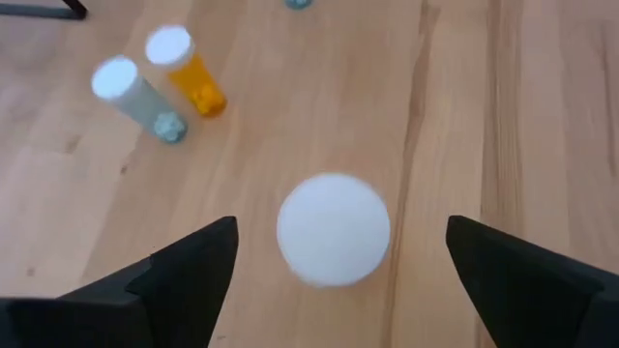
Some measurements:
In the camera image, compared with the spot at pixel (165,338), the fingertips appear higher.
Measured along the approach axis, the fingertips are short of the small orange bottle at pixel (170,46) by 3.4 in.
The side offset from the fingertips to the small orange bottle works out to 3.5 in left.
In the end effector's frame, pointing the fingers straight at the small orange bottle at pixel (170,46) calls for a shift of 3.5 in left and 2.5 in up.
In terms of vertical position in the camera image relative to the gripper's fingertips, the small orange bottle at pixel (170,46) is further up.
